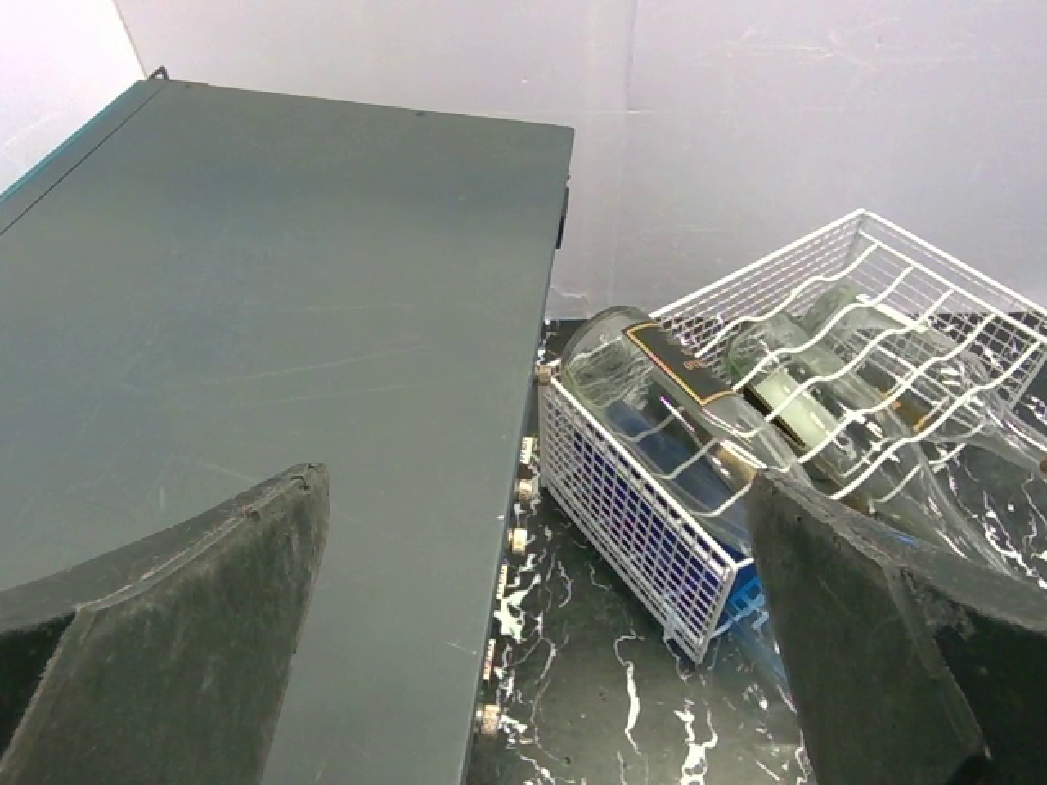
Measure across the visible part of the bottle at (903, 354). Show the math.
Physical size ≈ 22.3 cm
Edges: (831, 287), (1024, 468)
Size in the image = √((1024 − 831)² + (468 − 287)²) = 265 px
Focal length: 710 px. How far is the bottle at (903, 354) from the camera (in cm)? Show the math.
Distance from the camera = focal length × physical size / size in the image = 710 × 22.3 / 265 = 59.7 cm
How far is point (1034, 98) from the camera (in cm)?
62.6
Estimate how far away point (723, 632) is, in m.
0.534
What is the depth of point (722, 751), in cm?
47.8
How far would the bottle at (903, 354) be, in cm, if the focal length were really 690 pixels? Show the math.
Distance from the camera = focal length × physical size / size in the image = 690 × 22.3 / 265 = 58.1 cm
